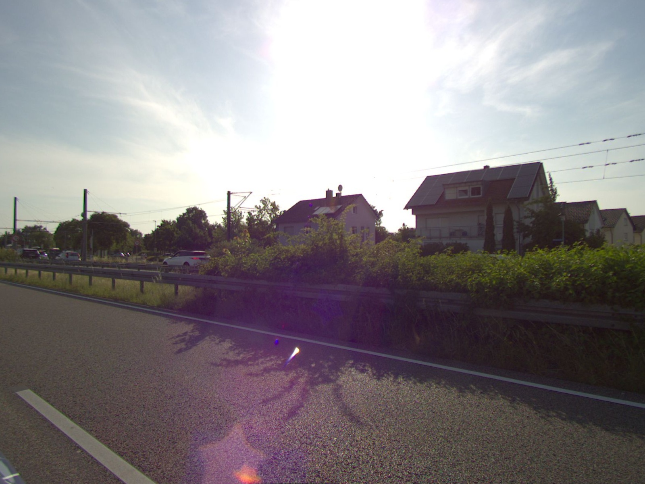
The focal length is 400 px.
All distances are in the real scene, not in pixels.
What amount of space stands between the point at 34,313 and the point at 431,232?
129 feet

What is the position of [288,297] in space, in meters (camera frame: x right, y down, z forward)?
(-0.68, 1.05, 7.86)

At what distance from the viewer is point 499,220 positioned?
128 feet

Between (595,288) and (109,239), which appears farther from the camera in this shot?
(109,239)

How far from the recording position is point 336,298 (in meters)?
7.23

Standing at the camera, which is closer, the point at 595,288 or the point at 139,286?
the point at 595,288

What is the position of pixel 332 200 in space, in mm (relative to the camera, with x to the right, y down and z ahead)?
(1410, -5717, 56645)

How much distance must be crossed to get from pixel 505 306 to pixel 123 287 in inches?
501

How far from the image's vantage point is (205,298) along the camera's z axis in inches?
385

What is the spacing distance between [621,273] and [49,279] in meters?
21.5

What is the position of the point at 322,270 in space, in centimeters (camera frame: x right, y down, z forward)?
(-1, 54, 773)

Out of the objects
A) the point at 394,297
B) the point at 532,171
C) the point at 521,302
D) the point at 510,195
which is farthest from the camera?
the point at 532,171

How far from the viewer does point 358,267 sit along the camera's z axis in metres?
7.54

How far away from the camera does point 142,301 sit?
10.9 metres

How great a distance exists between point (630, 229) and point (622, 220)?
5043 mm

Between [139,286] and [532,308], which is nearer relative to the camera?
[532,308]

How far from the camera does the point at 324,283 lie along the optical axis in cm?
742

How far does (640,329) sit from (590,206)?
73.7m

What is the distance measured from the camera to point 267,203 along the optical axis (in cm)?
7550

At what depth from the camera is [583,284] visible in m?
5.05

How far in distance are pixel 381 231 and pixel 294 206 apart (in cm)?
2339

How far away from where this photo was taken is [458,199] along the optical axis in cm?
4130

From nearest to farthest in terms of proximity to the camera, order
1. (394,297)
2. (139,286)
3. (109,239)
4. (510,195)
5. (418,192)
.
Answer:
(394,297)
(139,286)
(510,195)
(418,192)
(109,239)
